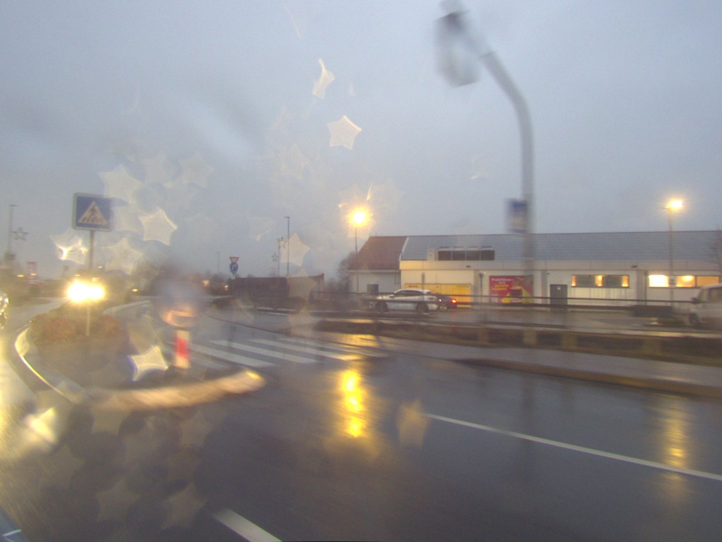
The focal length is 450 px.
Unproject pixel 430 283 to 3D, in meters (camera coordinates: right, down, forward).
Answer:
(5.99, 1.09, 39.28)

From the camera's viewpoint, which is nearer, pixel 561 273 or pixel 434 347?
pixel 434 347

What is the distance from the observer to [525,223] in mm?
10907

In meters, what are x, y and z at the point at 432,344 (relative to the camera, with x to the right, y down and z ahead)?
(1.88, 1.88, 12.04)

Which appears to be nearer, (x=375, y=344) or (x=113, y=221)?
(x=113, y=221)

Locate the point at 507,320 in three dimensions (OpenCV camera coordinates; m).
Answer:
(3.95, 1.28, 12.45)

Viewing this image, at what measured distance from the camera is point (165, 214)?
35.7ft

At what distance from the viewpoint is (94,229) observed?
1023 cm

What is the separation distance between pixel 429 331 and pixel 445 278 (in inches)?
992

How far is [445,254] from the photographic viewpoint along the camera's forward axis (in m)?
40.5

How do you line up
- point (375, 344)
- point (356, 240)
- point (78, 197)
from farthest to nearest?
point (356, 240) > point (375, 344) > point (78, 197)

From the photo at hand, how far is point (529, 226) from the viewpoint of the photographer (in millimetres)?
10932

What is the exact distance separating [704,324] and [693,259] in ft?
88.7

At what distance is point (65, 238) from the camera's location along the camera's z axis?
32.7ft

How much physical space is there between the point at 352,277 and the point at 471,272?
42.2 feet

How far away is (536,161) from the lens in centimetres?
1052

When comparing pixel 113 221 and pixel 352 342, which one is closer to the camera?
pixel 113 221

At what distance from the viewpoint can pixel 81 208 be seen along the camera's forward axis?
33.2 feet

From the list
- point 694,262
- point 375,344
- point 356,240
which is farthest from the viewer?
point 694,262

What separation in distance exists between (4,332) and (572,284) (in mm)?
36702

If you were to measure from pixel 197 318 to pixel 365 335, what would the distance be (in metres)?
8.54

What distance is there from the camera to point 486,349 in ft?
37.2

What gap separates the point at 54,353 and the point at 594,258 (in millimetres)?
37339
